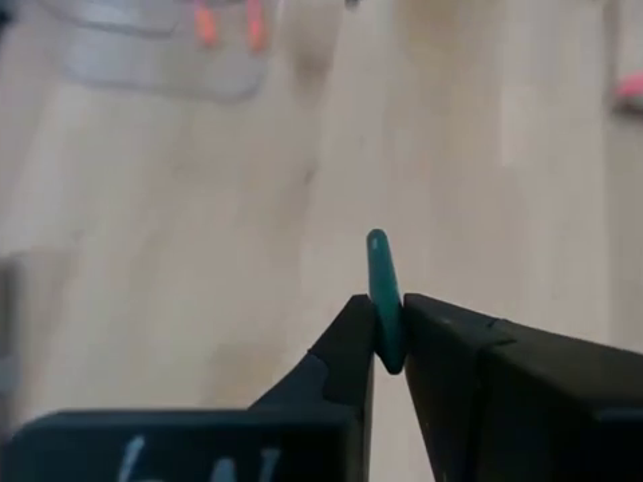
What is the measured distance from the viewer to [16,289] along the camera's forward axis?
0.919 ft

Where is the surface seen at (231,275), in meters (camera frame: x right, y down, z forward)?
(-0.060, 0.023, 0.297)

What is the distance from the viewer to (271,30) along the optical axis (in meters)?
0.347

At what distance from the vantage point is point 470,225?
0.325 meters

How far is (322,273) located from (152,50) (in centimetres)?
21.1

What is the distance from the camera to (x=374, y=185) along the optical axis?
324 mm

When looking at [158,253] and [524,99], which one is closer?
[158,253]

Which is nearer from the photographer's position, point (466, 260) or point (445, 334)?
point (445, 334)

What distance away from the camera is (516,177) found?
33.9cm

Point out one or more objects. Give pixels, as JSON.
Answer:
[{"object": "thin green stick", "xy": [381, 275]}]

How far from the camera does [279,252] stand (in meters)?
0.304

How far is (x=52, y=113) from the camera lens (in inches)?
12.26

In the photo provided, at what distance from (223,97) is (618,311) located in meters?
0.342

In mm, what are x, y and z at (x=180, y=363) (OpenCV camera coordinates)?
(-89, 78, 279)

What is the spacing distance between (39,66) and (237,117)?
145 millimetres

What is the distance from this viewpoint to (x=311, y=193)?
31.7 centimetres

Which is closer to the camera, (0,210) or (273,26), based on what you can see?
(0,210)

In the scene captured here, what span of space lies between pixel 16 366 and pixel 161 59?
0.752 ft
